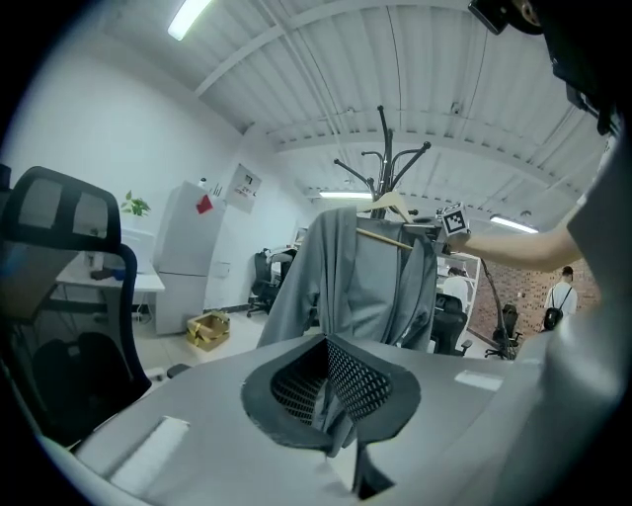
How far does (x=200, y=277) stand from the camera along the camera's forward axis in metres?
1.277

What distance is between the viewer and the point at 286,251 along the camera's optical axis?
1.462 m

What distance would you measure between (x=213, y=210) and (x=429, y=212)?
346.1 centimetres

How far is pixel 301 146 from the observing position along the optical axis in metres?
1.993

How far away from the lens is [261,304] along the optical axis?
2474mm

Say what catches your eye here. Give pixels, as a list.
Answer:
- garment (364, 286)

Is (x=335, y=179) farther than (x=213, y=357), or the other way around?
(x=335, y=179)

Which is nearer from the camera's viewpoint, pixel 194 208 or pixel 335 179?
pixel 194 208

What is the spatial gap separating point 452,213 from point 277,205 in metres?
2.739

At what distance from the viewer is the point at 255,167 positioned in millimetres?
1967

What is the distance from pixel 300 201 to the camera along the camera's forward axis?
3.451m

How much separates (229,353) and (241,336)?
1.153 ft

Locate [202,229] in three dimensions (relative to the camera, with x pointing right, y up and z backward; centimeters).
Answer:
(-112.3, 23.9, -122.5)

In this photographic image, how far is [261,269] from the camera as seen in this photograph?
2.351 m

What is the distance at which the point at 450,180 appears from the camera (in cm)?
177.9

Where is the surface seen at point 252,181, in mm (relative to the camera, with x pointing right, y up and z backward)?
(-991, 1089, -1985)

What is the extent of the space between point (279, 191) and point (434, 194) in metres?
2.931

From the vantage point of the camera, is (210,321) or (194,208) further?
(210,321)
